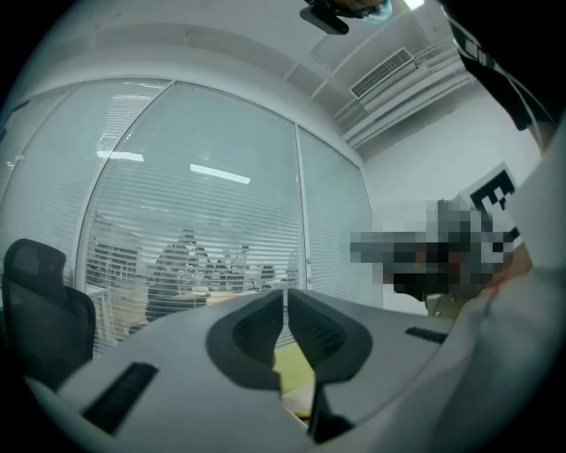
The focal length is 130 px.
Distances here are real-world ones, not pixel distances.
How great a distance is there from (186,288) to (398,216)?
73.84 inches

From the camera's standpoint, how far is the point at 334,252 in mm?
860

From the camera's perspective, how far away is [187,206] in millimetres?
473

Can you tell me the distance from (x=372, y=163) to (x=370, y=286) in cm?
162.9

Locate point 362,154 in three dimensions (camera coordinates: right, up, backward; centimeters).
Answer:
(121.0, 111.0, -175.9)

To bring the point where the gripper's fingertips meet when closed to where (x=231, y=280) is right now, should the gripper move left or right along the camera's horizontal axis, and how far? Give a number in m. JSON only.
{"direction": "left", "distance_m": 0.226}

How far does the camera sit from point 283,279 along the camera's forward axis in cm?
62.5

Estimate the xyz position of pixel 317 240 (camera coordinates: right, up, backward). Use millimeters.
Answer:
(199, -89, -794)

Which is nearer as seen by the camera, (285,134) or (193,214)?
(193,214)

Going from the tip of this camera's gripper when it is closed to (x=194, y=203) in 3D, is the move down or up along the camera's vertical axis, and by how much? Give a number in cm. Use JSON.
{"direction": "up", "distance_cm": 14.8}

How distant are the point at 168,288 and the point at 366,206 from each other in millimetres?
1726

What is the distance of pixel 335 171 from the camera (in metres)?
1.161

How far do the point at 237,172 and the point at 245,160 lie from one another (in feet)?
0.318

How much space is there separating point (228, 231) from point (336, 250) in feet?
2.283

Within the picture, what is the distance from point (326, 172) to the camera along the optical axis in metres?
1.067

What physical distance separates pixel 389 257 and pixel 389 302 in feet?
5.264

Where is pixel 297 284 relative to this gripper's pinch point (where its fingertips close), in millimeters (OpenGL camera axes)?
(61, -251, -545)

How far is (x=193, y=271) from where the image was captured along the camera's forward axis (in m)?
0.438

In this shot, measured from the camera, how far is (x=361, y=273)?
3.224ft

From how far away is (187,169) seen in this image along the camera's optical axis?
0.498 m

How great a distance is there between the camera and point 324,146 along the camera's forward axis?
3.910 feet

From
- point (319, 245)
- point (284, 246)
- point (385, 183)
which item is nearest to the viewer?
point (284, 246)

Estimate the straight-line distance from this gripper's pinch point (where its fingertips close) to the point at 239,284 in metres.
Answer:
0.492

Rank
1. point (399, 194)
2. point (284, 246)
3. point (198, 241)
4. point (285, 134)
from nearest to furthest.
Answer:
point (198, 241)
point (284, 246)
point (285, 134)
point (399, 194)

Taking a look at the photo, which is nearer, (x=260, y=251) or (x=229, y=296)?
(x=229, y=296)

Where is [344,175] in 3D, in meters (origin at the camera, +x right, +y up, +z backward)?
(0.611, 0.509, -1.241)

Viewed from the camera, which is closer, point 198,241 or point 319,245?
point 198,241
